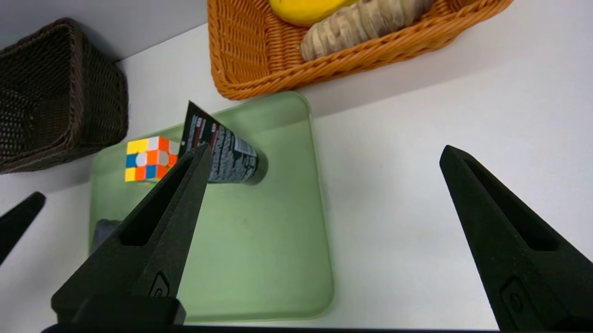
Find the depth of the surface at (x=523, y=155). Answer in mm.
approximately 289 millimeters
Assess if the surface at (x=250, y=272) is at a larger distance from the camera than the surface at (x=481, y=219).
yes
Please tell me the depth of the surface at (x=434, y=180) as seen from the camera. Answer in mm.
approximately 314 millimeters
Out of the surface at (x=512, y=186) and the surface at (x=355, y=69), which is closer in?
the surface at (x=512, y=186)
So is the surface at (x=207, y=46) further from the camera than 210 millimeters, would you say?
yes
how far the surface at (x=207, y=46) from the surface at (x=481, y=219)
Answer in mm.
approximately 472 millimeters
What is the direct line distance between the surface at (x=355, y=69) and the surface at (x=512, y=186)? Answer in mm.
approximately 204 millimeters
